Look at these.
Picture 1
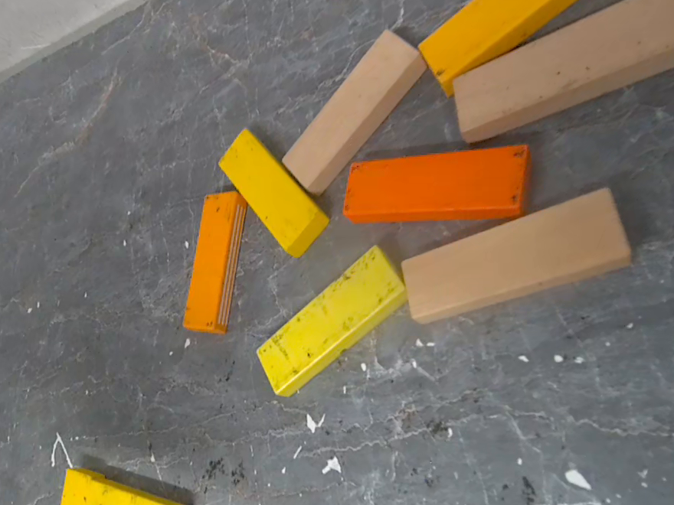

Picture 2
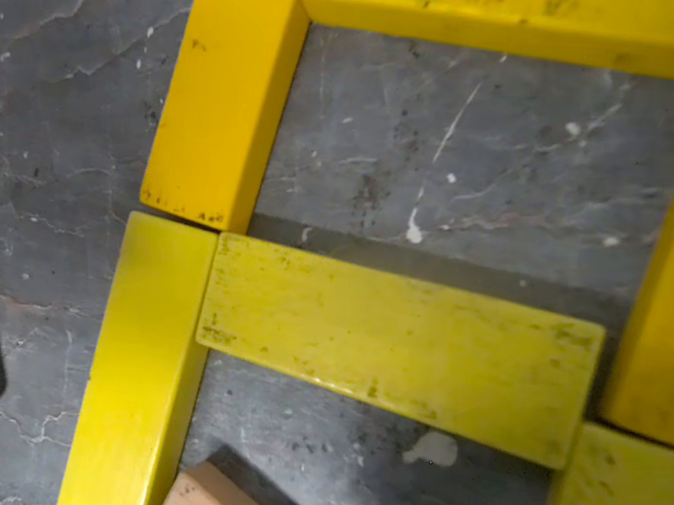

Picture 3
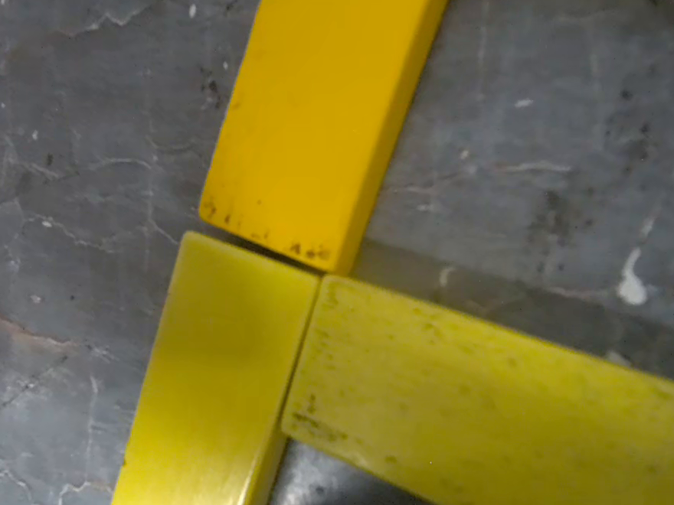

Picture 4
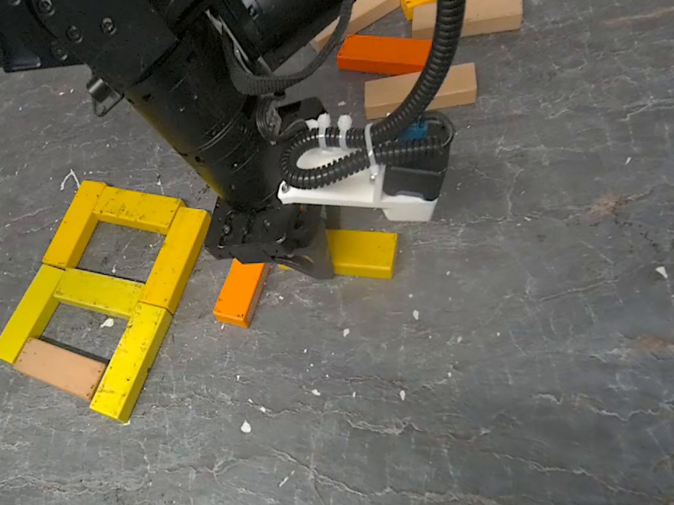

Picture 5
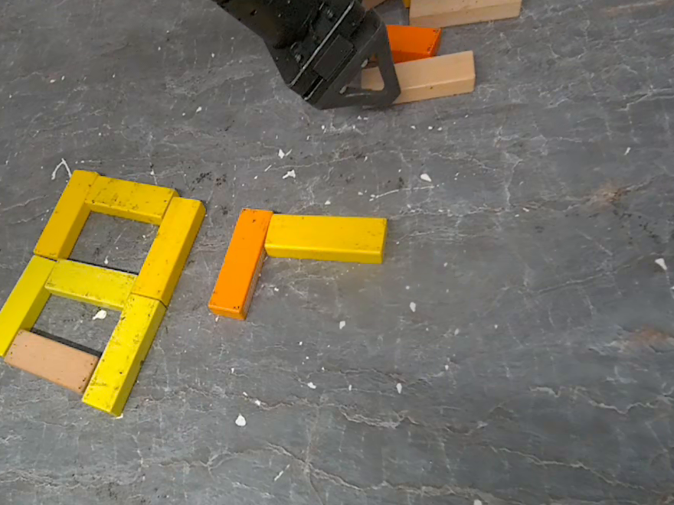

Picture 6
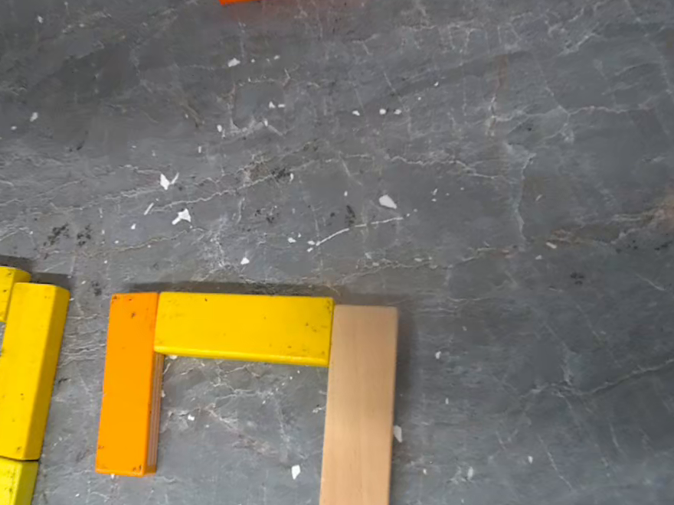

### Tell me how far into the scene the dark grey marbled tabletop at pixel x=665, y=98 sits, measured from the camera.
Maybe 0.264 metres.

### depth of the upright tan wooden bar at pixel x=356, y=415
0.225 metres.

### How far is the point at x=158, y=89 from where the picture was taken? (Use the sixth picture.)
About 0.312 metres from the camera.

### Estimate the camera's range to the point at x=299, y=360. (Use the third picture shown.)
It's about 0.090 metres away.

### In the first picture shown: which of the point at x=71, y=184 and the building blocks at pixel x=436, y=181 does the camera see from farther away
It's the point at x=71, y=184.

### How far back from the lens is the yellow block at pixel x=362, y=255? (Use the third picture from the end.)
I'd say 0.392 metres.

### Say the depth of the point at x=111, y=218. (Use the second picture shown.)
It's about 0.156 metres away.

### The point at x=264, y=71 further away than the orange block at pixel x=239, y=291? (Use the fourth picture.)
no

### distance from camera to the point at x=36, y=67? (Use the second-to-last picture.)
Somewhere near 0.595 metres.

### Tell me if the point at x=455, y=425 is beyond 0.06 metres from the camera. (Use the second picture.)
yes

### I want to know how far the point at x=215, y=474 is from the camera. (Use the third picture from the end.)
The point at x=215, y=474 sits about 0.337 metres away.

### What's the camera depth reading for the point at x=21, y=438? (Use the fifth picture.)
It's 0.361 metres away.

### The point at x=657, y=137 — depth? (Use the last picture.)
Close to 0.259 metres.

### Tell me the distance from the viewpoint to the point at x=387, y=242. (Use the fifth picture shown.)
Close to 0.402 metres.

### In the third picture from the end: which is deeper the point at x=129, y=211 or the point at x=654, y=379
The point at x=129, y=211.

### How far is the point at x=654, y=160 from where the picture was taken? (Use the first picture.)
0.245 metres.

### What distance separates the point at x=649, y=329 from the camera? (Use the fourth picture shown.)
0.349 metres from the camera.

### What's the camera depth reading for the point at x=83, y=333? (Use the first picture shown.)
Looks like 0.397 metres.

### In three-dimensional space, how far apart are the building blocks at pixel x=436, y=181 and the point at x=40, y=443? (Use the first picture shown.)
I'd say 0.364 metres.

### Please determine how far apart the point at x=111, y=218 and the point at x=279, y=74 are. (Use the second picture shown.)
~0.067 metres

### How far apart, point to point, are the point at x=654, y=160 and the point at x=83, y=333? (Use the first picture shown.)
About 0.385 metres apart.

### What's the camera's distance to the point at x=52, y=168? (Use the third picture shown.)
Close to 0.124 metres.

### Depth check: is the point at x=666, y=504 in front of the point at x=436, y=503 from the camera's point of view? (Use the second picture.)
yes

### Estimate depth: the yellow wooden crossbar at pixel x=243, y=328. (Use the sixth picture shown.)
The yellow wooden crossbar at pixel x=243, y=328 sits about 0.245 metres away.

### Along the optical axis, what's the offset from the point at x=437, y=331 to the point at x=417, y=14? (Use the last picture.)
About 0.051 metres further away.

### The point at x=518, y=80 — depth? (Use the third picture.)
0.096 metres from the camera.

